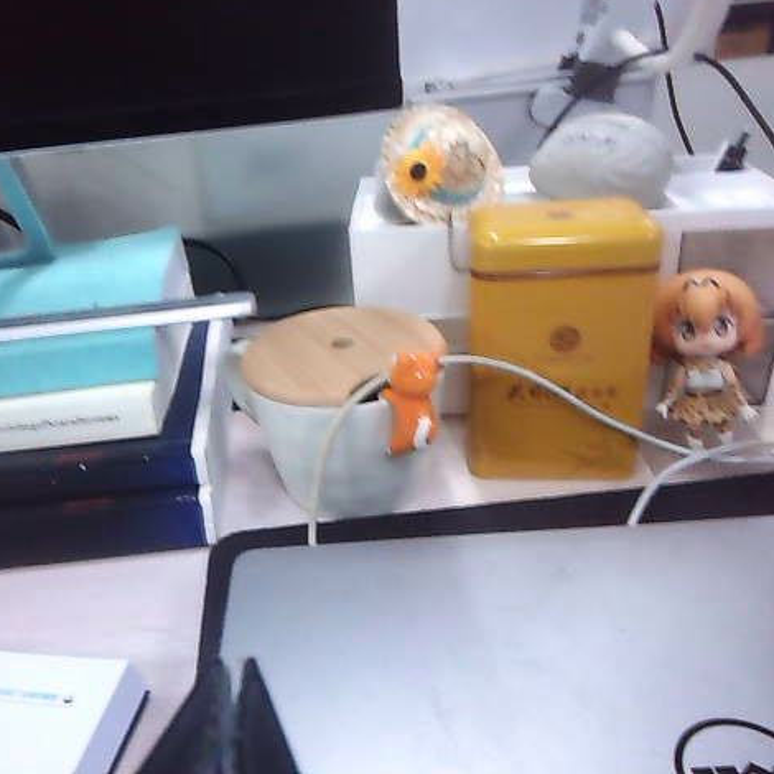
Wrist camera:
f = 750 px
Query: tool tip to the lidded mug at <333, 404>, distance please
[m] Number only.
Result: 0.246
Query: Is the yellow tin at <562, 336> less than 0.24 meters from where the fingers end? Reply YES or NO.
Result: NO
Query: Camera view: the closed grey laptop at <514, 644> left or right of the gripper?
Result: right
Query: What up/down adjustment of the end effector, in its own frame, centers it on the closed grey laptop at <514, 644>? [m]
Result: 0.138 down
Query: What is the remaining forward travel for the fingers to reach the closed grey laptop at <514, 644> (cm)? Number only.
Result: 11.7
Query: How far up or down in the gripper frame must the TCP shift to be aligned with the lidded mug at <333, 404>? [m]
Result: 0.106 down
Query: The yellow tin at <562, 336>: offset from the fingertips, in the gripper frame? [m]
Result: 0.125 right; 0.090 down; 0.257 forward
